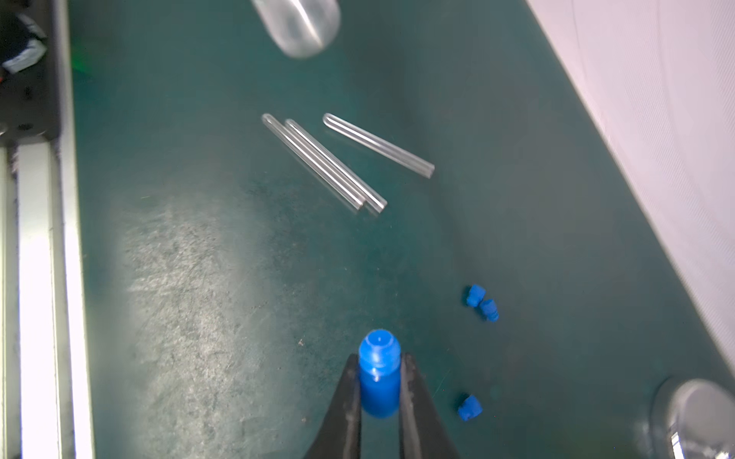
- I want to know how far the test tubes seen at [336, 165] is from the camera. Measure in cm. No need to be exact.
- 32 cm
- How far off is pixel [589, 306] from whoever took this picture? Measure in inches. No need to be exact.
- 14 in
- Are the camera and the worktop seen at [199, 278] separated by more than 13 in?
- no
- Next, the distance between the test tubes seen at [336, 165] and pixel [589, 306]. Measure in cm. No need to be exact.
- 38 cm
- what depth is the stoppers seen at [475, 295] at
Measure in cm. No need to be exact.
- 31 cm
